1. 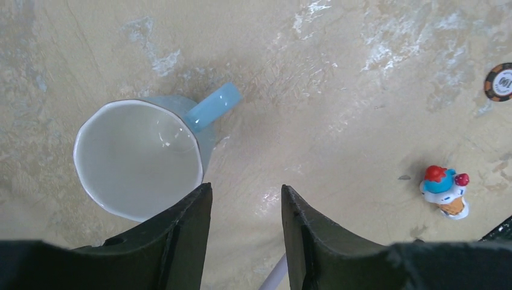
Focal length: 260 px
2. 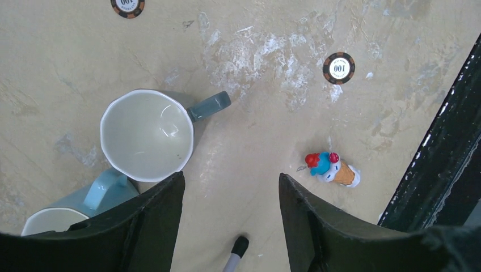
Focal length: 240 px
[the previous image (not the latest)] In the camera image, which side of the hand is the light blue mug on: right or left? left
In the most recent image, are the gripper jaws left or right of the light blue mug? right
